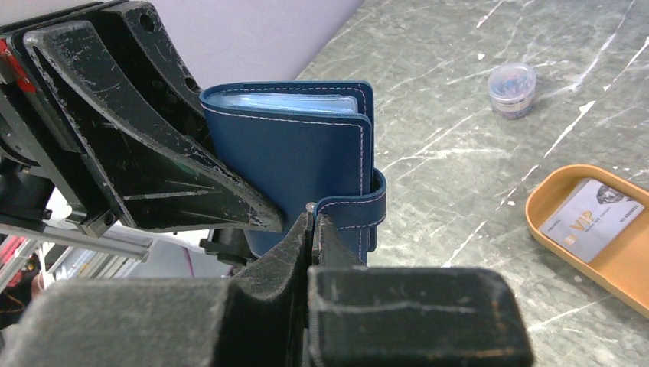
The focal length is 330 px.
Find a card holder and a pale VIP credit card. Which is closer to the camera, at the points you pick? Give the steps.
Card holder: pixel (291, 131), depth ≈ 13.3 cm
Pale VIP credit card: pixel (598, 210), depth ≈ 36.9 cm
Compare the depths: 13.3 < 36.9
Closer to the camera: card holder
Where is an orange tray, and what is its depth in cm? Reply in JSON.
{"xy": [618, 269], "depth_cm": 35.7}
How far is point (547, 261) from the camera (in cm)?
39.6
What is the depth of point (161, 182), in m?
0.165
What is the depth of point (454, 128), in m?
0.519
